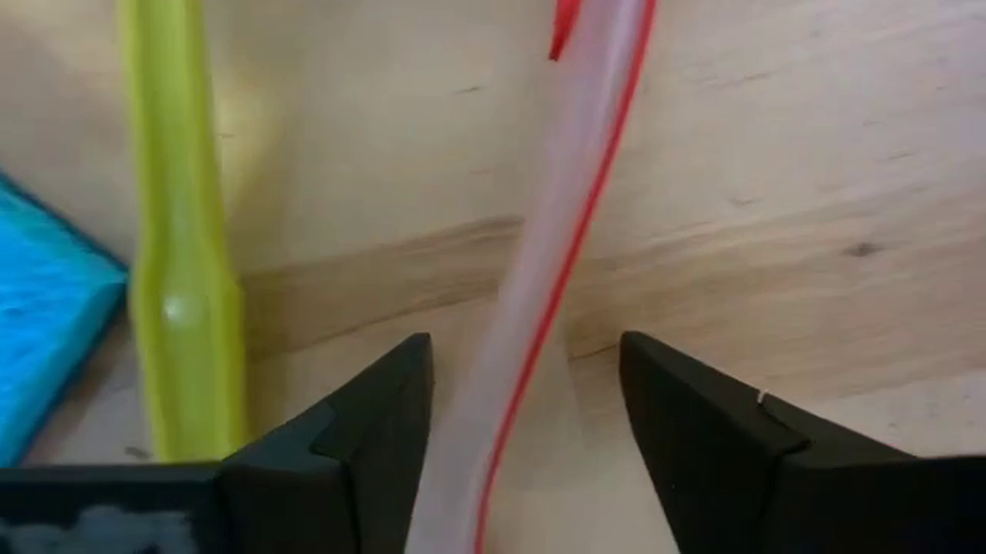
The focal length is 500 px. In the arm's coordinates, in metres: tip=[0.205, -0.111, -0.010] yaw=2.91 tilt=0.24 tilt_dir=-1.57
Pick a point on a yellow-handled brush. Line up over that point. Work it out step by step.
Yellow-handled brush: pixel (173, 231)
Going straight down, the gripper lands at: (539, 357)
Gap right in the picture ≈ -0.070 m
Gap up in the picture ≈ 0.028 m
Picture right, in the arm's axes = (cos(yaw), sin(yaw)) = (cos(2.91), sin(2.91)) = (-0.973, 0.230)
Picture up, in the arm's axes = (-sin(yaw), cos(yaw)) = (-0.230, -0.973)
Move = gap right × picture right + gap up × picture up = -0.070 × (-0.973, 0.230) + 0.028 × (-0.230, -0.973) = (0.062, -0.043) m
Target = tip + move = (0.205, -0.111) + (0.062, -0.043) = (0.267, -0.154) m
Distance to move = √(0.062² + (-0.043)²) = 0.075 m
Lined up already (within 0.02 m)? 0.075 ≥ 0.02, so no
